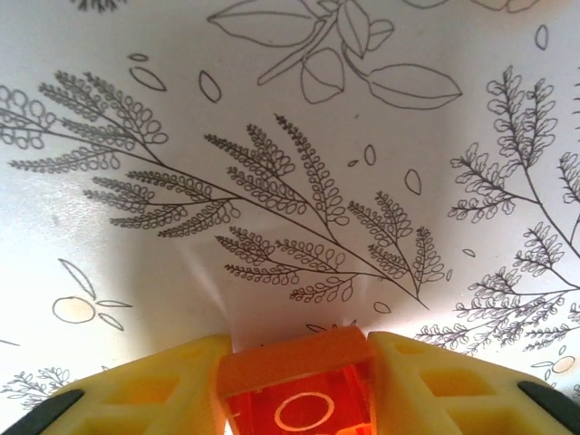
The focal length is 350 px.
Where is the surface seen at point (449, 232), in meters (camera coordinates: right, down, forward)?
(0.039, 0.004, 0.088)

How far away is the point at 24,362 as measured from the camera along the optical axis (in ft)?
0.27

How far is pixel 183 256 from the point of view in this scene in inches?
3.04

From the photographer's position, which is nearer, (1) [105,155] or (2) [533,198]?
(1) [105,155]

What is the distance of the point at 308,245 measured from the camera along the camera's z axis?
82 mm

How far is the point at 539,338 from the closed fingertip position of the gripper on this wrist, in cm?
8.5

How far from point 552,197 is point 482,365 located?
4.9 cm

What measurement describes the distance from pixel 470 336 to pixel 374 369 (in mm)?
46

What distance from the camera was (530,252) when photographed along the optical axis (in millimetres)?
97

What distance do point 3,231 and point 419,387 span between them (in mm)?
83

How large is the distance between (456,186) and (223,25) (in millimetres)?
60

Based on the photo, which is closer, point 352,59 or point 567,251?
point 352,59

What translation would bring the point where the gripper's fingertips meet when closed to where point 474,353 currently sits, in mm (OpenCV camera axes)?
(58, 10, 21)

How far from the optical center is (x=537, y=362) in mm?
125

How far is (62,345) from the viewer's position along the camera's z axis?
8.2 centimetres

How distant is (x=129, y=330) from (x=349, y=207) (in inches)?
2.35

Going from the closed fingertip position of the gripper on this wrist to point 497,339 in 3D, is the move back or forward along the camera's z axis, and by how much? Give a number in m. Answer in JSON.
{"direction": "forward", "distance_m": 0.020}

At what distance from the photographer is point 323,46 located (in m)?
0.06

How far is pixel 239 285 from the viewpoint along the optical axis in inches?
3.30

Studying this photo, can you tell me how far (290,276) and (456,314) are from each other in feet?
0.18

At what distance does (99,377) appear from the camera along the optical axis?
0.07 m

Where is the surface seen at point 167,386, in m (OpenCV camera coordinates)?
(-0.026, 0.034, 0.071)

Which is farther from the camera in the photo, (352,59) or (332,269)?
(332,269)

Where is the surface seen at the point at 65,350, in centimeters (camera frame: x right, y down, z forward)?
(-5.4, 3.1, 8.3)

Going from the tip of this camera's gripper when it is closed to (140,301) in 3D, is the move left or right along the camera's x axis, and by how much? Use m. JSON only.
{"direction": "left", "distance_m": 0.037}
